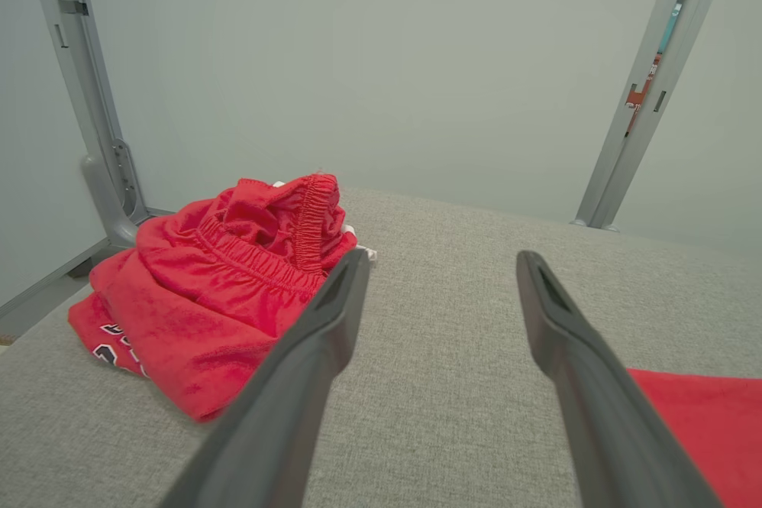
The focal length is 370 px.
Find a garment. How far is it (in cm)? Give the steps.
Pixel: (201, 295)
Edges: (133, 371), (282, 185)
Span in the image = √((282 - 133)² + (371 - 185)²) = 238 px
Actual span ≈ 13.4 cm
Distance from the camera = focal length · actual span / span in the image = 370 · 13.4 / 238 = 20.8 cm
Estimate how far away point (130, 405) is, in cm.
19.0
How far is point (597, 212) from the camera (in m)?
0.741
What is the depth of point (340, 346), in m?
0.082
